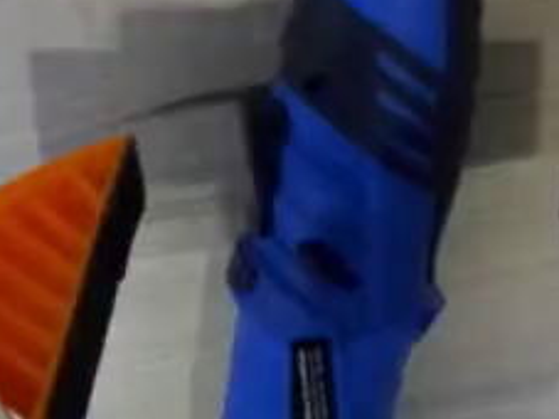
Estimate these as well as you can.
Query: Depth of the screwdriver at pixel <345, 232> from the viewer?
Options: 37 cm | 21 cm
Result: 21 cm
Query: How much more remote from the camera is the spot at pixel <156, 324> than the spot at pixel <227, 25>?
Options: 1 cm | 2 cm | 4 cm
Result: 4 cm
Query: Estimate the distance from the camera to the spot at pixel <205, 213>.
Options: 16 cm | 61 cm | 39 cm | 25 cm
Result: 25 cm
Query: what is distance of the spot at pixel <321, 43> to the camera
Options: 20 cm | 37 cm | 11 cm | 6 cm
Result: 20 cm
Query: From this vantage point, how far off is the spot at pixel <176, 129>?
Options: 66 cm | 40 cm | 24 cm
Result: 24 cm
